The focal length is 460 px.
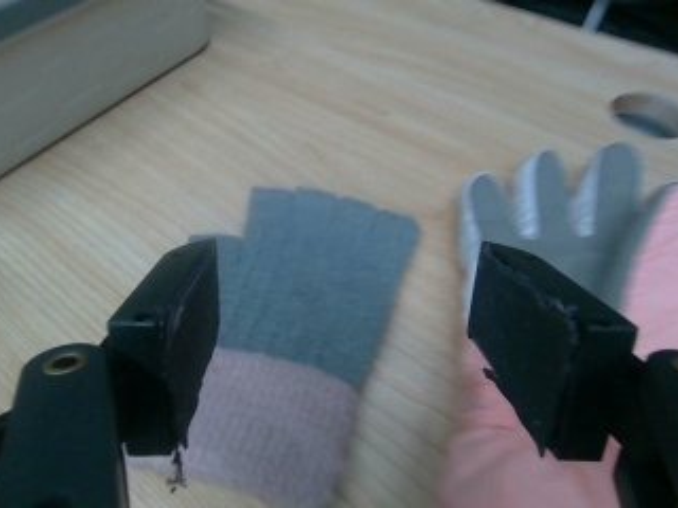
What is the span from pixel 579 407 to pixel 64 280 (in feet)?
0.77

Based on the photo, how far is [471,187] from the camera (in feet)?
0.81

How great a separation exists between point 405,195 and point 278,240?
82mm

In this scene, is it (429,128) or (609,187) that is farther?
(429,128)

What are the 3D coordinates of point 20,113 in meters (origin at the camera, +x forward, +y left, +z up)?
(0.254, 0.188, 0.083)

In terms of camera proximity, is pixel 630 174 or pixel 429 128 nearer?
pixel 630 174

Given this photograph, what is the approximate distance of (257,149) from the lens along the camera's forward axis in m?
0.29

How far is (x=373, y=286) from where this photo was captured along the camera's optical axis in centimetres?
22.2

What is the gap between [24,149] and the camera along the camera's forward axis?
10.53 inches

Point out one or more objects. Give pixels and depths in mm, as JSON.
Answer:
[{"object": "pink glove", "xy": [583, 212], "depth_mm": 232}, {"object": "knitted glove", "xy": [318, 276], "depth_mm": 222}]

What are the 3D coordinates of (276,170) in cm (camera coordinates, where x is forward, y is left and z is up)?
(28.0, 3.9, 5.1)

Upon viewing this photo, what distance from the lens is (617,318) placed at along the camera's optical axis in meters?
0.07

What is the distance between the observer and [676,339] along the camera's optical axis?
0.558 feet

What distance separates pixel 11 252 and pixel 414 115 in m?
0.26

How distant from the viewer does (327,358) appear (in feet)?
0.64

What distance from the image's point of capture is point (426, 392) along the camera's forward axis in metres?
0.20

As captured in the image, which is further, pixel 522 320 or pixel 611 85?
pixel 611 85

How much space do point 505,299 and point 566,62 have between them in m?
0.34
